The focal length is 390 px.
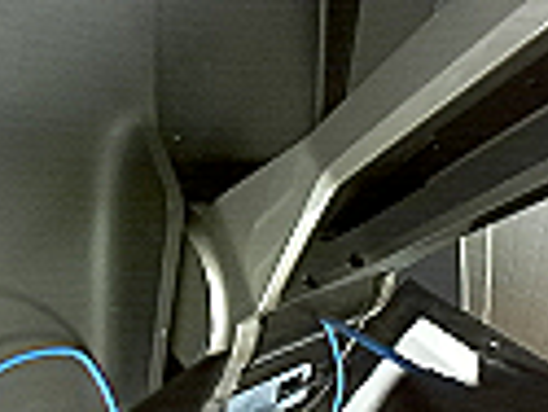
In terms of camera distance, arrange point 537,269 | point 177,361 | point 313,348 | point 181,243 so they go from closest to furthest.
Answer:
point 181,243 < point 177,361 < point 313,348 < point 537,269

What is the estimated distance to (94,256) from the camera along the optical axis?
10.12 inches

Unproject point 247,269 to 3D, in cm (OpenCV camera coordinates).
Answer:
(-1.6, 3.8, 23.7)

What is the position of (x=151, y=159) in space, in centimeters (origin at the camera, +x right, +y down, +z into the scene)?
(-7.7, -2.9, 24.7)

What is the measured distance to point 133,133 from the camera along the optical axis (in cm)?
24.9

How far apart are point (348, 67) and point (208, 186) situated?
175mm

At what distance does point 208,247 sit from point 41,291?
10.7cm

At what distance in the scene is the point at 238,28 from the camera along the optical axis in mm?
321

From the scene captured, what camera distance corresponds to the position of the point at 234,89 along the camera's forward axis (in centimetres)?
33.0

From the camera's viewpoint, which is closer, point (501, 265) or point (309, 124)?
point (309, 124)

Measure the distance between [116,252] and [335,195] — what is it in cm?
15.1

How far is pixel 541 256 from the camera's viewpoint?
4.214 ft

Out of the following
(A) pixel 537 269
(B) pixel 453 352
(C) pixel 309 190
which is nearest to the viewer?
(C) pixel 309 190

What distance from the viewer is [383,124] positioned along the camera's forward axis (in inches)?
6.96

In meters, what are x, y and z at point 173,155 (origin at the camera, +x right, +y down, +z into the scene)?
(-0.078, -0.039, 0.308)

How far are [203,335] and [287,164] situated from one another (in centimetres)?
12.3

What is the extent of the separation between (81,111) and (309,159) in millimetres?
137

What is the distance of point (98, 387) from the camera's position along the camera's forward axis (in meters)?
0.285

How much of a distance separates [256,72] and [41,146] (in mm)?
183

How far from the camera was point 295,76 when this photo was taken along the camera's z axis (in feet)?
1.205

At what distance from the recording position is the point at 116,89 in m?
0.240

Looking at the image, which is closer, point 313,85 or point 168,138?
point 168,138

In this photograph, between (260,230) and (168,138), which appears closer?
(260,230)
